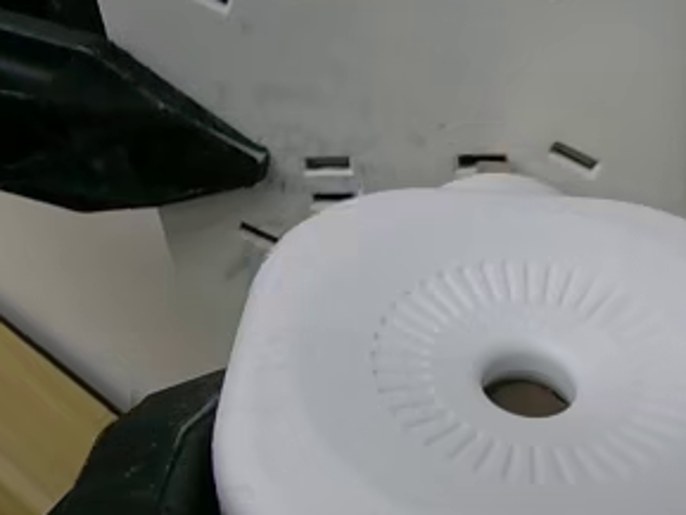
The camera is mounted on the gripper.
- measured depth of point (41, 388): 18 inches
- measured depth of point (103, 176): 6 inches
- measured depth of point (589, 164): 6 inches
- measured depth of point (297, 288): 4 inches
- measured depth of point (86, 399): 18 inches
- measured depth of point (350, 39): 6 inches
